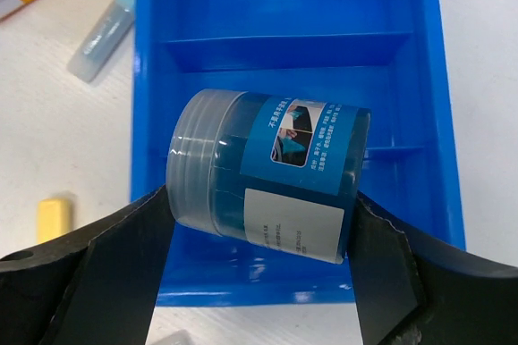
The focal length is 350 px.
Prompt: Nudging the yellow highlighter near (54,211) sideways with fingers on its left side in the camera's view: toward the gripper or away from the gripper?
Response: toward the gripper

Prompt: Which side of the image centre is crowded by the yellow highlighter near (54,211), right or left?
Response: left

